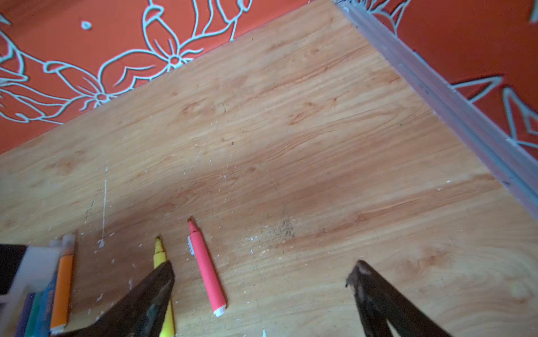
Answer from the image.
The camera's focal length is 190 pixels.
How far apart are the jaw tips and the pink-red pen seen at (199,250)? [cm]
18.6 centimeters
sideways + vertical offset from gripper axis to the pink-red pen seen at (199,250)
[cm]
8.2 centimeters to the left / 12.3 centimeters down
